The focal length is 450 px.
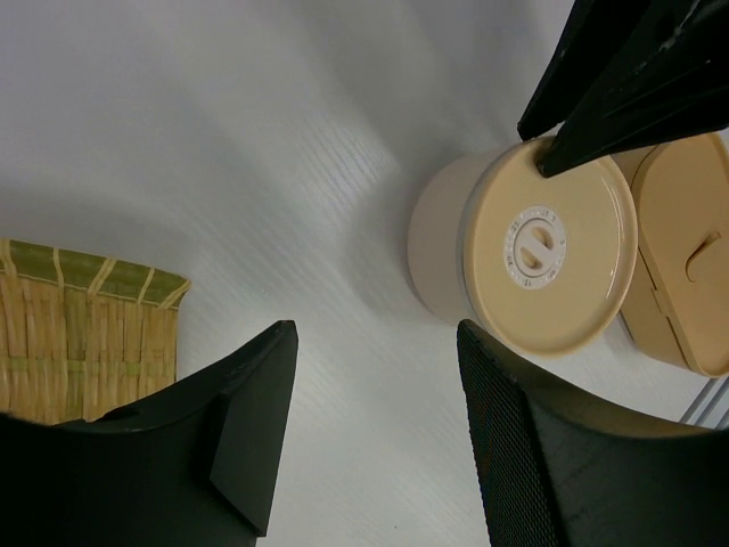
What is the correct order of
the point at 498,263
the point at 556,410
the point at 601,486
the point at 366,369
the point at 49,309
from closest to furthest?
the point at 601,486
the point at 556,410
the point at 49,309
the point at 498,263
the point at 366,369

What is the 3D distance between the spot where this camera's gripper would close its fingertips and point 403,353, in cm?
13.4

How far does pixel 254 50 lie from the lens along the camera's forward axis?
0.221m

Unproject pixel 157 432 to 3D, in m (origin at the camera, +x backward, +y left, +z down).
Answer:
(-0.060, 0.029, 0.022)

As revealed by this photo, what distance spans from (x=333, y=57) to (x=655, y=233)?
9.19 inches

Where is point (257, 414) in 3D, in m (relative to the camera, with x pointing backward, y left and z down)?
(-0.105, 0.027, 0.033)

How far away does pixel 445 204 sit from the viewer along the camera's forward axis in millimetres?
236

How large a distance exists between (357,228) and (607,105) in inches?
5.35

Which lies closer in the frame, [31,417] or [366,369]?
[31,417]

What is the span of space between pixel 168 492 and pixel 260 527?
52mm

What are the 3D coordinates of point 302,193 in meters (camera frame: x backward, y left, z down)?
(-0.240, 0.037, -0.044)

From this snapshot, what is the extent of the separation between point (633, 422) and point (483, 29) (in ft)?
0.895

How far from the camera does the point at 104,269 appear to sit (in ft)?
0.584

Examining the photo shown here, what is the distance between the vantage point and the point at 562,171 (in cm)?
21.7

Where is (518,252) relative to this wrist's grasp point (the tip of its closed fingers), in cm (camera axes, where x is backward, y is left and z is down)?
(-7.2, -7.3, -3.0)

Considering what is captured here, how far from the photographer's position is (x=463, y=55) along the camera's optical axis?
0.886 feet

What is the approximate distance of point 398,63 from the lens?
0.832ft

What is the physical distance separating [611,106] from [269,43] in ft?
0.538

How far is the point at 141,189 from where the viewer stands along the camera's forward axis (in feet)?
0.683

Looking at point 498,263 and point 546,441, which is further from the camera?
point 498,263

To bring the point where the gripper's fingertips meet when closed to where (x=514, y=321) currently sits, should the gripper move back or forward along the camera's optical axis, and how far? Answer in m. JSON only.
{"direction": "forward", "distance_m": 0.074}

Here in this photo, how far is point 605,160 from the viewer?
233mm

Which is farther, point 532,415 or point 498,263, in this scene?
point 498,263

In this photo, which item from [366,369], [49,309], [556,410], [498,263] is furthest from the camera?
[366,369]

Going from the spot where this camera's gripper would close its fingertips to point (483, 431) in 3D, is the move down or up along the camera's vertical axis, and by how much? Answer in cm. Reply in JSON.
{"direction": "down", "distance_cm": 2.1}

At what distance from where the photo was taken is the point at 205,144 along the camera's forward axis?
0.217 meters

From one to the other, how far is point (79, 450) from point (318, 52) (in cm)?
23.1
